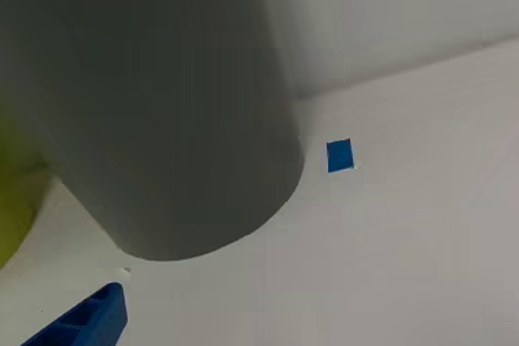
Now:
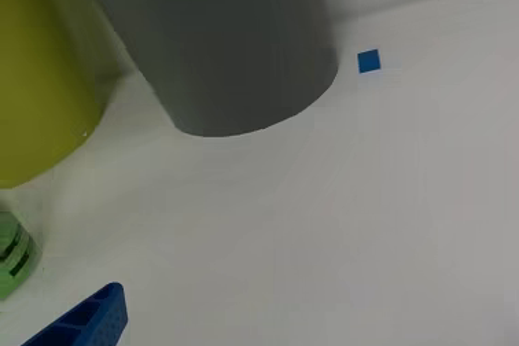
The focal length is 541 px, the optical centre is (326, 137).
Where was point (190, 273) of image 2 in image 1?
out of view
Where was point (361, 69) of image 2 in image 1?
[331, 166]
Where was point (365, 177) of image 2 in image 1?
[334, 335]
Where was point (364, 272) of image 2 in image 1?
out of view
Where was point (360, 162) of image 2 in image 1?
[328, 310]
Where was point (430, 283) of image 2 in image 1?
out of view
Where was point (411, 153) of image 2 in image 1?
[390, 297]
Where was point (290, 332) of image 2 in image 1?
out of view
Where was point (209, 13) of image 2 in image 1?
[136, 128]
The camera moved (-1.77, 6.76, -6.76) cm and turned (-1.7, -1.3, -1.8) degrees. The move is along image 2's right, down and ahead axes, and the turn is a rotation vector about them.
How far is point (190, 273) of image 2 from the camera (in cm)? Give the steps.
In image 1: out of view, so can't triangulate
Estimated depth: about 31.4 cm
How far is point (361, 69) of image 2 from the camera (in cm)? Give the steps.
In image 1: (331, 166)
Lens distortion: small
Corrected for the turn = (331, 166) rotated by (1.7, 1.3, 1.8) degrees = (343, 150)
Parallax in y = 150 - 69 = 81 px
Pixels from centre = 150 - 137 = 13 px
Depth = (focal length * move down - pixels from centre * move ahead) / parallax = (541 * 6.76 - 13 * (-6.76)) / 81 = (3657.16 - (-87.88)) / 81 = 3745.04 / 81 = 46.2 cm
